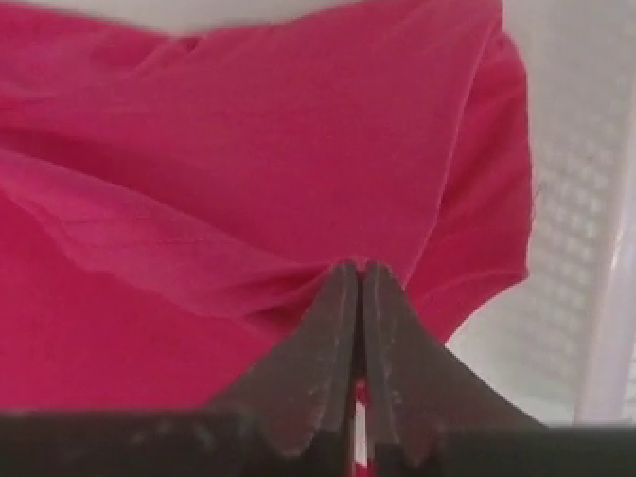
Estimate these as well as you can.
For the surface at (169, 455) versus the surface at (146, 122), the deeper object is the surface at (146, 122).
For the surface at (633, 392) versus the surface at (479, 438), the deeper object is the surface at (633, 392).
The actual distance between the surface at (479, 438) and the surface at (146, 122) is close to 26.8 cm.
